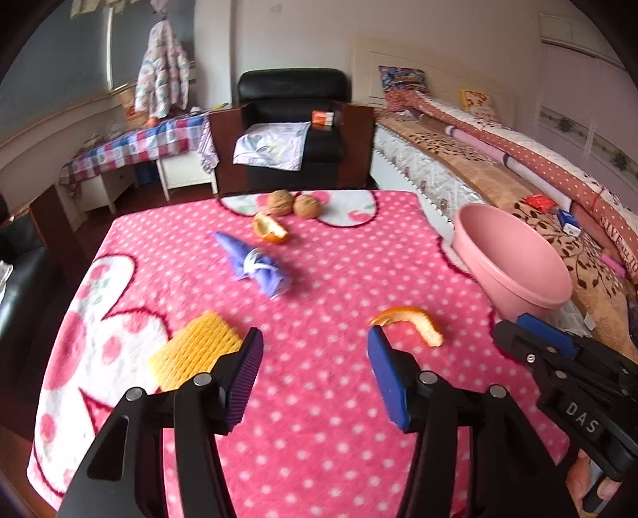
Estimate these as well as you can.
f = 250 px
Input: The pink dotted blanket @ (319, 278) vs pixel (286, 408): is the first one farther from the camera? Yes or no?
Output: Yes
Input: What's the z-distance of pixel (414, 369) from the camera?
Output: About 81 mm
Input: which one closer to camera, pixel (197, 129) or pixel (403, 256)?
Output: Pixel (403, 256)
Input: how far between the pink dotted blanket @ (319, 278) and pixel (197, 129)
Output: About 1347 mm
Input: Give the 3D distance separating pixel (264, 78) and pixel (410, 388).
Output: About 1950 mm
